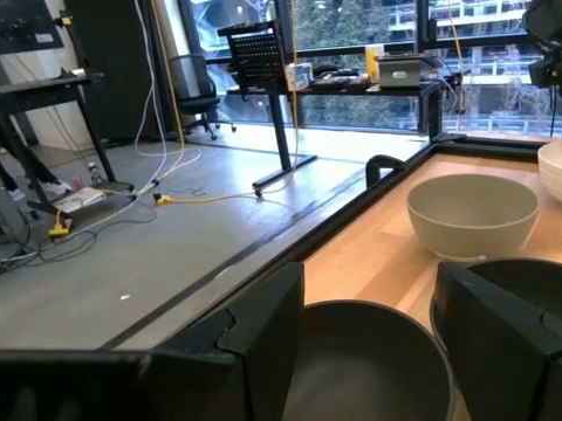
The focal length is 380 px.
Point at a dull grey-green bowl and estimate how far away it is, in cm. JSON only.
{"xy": [471, 209], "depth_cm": 50.8}
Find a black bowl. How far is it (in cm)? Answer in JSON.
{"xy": [372, 374], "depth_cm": 29.5}
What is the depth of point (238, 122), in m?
4.493
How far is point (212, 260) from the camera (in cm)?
210.0
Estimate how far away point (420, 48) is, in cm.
315.9
